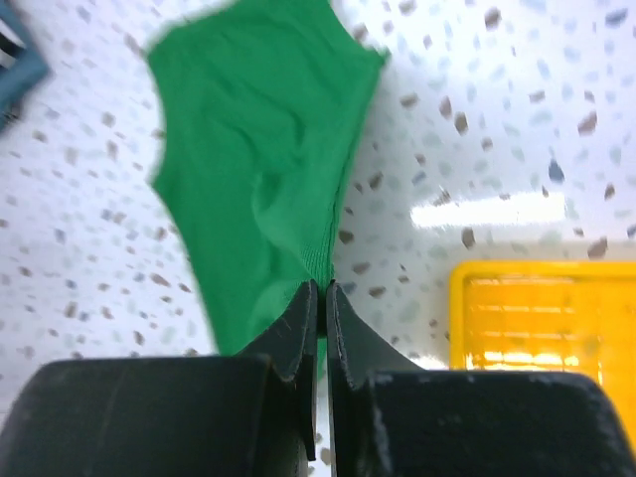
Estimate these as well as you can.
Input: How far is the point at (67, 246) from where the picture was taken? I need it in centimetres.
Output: The point at (67, 246) sits about 55.6 centimetres away.
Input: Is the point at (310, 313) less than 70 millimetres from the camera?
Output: no
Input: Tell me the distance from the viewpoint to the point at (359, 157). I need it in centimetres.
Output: 43.4 centimetres.
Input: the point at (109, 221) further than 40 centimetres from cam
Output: yes
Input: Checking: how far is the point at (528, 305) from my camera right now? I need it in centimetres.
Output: Looks like 37.6 centimetres.
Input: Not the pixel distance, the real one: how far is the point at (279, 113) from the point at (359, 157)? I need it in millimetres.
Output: 107 millimetres
